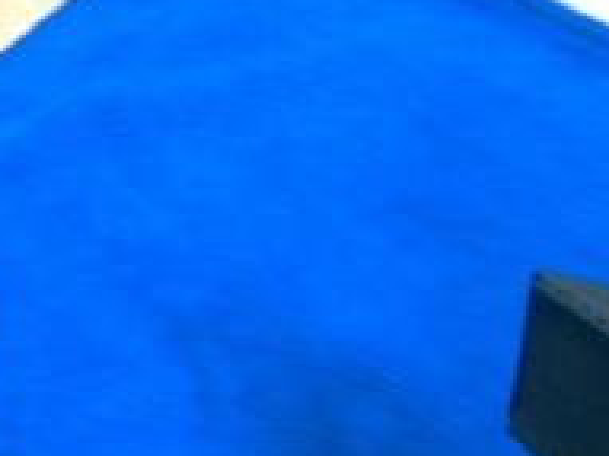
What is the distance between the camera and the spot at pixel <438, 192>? about 19.6 centimetres
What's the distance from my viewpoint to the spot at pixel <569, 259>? about 18.5 centimetres
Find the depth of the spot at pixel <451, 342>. about 17.2 centimetres
